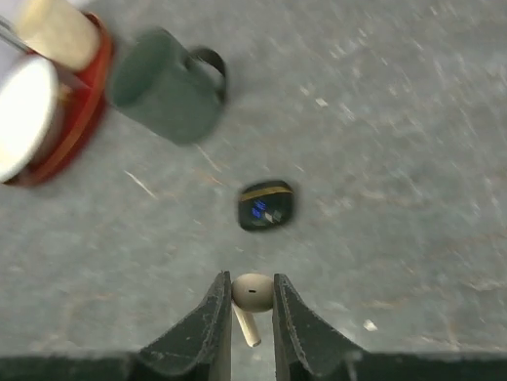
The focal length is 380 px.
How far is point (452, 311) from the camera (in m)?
0.253
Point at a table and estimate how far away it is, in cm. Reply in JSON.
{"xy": [418, 150], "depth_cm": 29.4}
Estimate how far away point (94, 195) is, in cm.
49.3
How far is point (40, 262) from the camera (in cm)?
51.6
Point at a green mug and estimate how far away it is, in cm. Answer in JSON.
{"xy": [165, 85], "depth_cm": 34.4}
